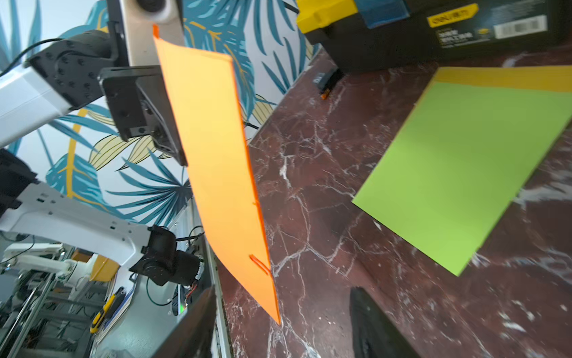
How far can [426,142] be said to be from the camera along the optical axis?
31.4 cm

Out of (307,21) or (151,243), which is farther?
(151,243)

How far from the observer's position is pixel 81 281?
3.612 feet

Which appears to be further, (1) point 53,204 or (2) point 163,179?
(2) point 163,179

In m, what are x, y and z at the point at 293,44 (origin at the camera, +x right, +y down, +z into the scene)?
(0.024, -0.394, 0.704)

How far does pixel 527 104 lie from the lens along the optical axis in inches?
10.06

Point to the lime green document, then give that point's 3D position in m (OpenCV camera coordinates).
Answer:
[465,172], at (0.208, -0.007, 0.268)

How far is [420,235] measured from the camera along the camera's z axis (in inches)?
10.70

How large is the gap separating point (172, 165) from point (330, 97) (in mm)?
529

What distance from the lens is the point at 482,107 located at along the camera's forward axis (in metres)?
0.286

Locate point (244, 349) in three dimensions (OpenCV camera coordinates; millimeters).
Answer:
(-65, 248, 368)

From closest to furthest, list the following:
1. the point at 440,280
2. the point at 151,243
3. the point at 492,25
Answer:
the point at 440,280 < the point at 492,25 < the point at 151,243

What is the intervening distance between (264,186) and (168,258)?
23.7 centimetres

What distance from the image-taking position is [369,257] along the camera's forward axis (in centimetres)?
30.1

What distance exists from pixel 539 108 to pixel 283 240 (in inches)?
14.42

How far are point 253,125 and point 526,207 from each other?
0.668 meters

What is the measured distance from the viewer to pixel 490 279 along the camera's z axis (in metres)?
0.219

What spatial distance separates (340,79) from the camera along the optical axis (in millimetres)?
519
